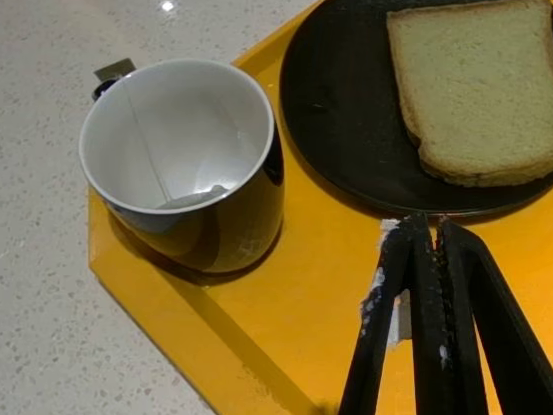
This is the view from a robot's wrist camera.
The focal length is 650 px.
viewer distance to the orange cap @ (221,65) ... orange cap not found
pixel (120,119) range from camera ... 339 mm
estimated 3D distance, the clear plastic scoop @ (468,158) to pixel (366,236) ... not in the image
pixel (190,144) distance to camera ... 371 mm
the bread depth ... 398 mm
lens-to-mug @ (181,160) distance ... 379 mm
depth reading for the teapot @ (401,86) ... can't see any teapot
